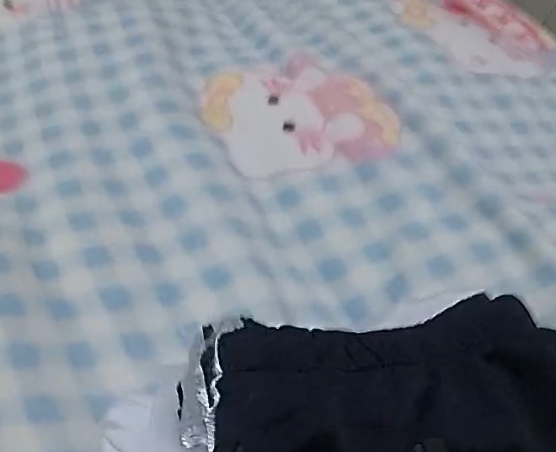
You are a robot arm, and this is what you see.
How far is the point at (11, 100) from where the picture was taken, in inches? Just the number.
13.7
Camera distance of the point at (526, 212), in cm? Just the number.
29.3
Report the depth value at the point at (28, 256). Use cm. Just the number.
24.6
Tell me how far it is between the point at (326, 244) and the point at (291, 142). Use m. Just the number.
0.088
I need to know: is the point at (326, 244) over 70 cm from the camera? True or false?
false
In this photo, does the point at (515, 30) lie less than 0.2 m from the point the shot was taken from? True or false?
false
